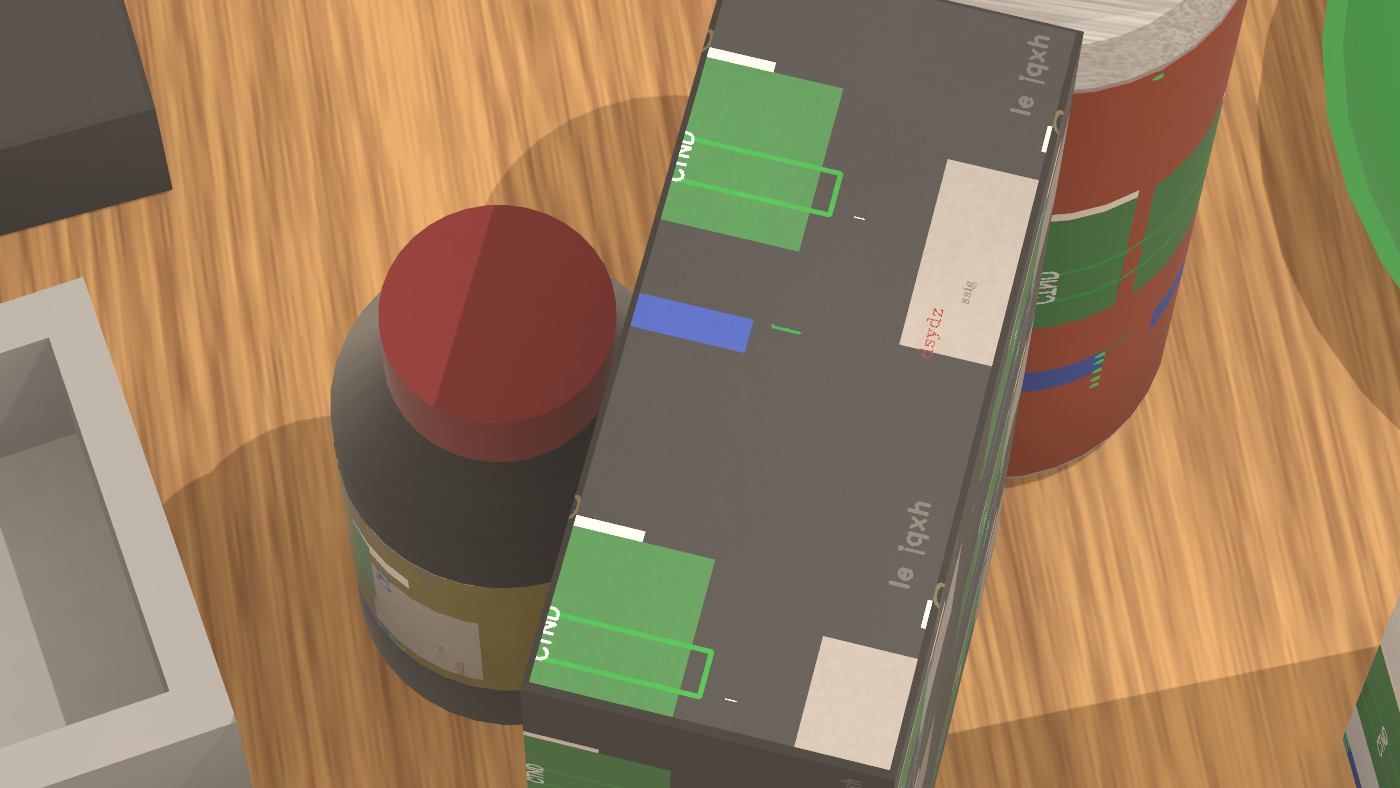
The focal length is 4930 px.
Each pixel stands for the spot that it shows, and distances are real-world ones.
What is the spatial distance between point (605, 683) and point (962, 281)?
61 mm

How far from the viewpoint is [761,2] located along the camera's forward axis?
0.558m

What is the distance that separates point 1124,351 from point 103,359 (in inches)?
5.53

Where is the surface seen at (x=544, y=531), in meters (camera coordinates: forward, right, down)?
(0.635, -0.020, 0.018)

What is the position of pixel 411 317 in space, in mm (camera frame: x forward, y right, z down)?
(620, -36, -10)

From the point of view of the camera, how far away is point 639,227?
2.386 ft

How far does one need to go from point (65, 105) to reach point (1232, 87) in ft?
0.569

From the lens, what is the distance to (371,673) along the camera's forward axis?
0.700 meters

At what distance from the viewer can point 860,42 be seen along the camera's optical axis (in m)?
0.556

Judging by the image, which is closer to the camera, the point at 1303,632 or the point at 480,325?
the point at 480,325

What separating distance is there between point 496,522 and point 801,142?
0.331 feet

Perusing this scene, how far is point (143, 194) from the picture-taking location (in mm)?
727

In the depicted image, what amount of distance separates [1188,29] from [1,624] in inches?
8.07

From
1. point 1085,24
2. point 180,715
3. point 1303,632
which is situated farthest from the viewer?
point 1303,632

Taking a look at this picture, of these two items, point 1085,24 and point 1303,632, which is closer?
point 1085,24

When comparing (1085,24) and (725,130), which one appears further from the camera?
(1085,24)

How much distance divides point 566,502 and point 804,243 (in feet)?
0.318

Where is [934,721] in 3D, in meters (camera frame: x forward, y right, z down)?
(0.617, 0.029, 0.041)

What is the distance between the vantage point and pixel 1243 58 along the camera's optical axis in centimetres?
73.9

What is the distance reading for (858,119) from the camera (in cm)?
55.2

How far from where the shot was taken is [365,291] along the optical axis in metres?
0.723

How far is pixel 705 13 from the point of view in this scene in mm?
741

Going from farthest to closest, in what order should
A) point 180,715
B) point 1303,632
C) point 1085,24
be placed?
point 1303,632, point 180,715, point 1085,24
